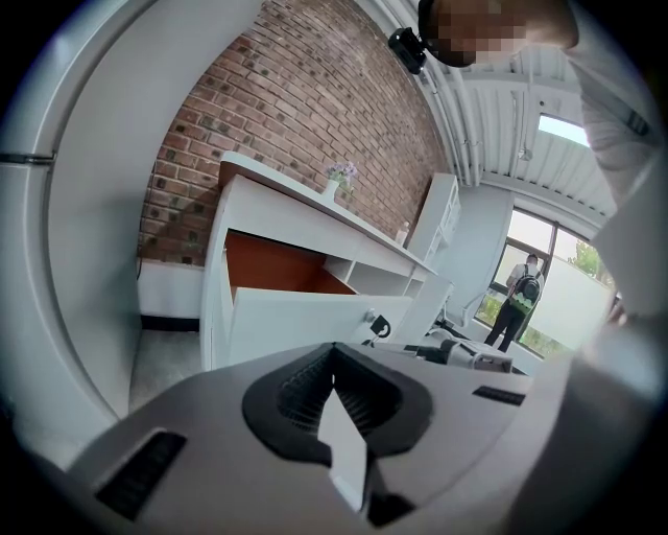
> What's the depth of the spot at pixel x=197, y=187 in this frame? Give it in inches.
19.1 in from the camera.
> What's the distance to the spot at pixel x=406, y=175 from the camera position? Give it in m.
Roughly 1.314 m.
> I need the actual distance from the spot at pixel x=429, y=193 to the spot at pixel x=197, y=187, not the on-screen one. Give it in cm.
It comes to 208.5 cm.
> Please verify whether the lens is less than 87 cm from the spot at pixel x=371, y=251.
Yes
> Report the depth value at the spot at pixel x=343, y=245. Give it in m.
It's about 0.371 m away.
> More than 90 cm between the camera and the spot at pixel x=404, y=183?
Yes
